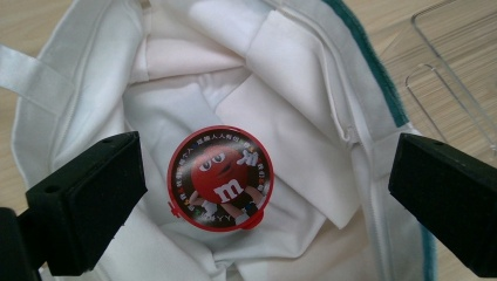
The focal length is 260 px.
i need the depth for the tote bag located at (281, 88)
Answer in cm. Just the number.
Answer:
21.9
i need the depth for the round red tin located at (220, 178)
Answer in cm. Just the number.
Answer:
15.2
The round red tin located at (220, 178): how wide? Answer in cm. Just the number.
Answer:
6.3
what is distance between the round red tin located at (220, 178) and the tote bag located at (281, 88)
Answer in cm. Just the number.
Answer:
10.6
